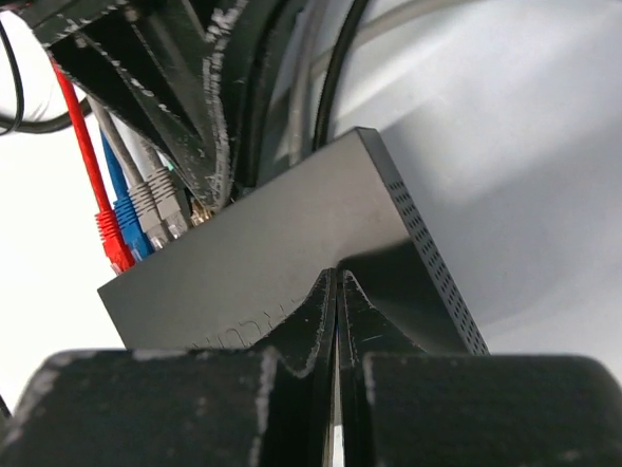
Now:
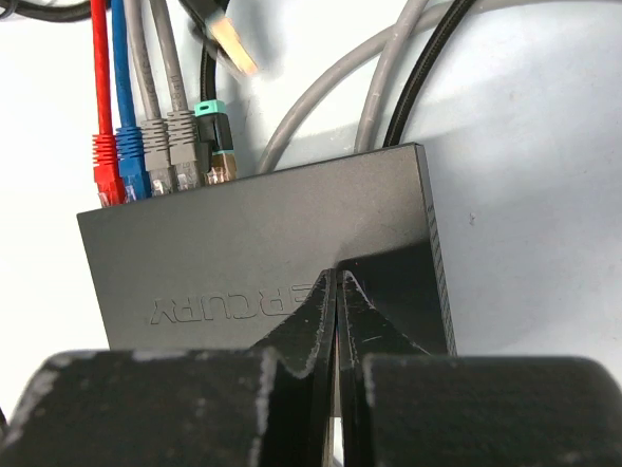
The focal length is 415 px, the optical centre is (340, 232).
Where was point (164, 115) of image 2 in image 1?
[145, 178]
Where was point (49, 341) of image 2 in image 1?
hidden
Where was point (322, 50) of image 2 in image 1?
hidden
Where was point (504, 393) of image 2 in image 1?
on the gripper
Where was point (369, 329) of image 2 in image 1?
on the gripper
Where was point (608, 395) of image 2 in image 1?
on the gripper
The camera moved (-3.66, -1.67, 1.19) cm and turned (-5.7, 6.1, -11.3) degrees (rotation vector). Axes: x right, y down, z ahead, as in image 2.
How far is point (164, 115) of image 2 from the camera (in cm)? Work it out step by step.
In image 1: (145, 178)
Lens distortion: small
Without the rotation = (145, 178) rotated by (5.7, -6.1, 11.3) degrees = (103, 86)
Shift in x = 103 - 164 = -61 px
Pixels from centre = 103 - 340 = -237 px
Depth = (focal length * move right - pixels from centre * move ahead) / shift = (415 * (-3.66) - (-237) * 1.19) / (-61) = (-1518.9 - (-282.03)) / (-61) = -1236.87 / (-61) = 20.3 cm
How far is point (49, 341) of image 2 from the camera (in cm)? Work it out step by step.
In image 1: hidden, so can't triangulate
Depth: about 25.0 cm
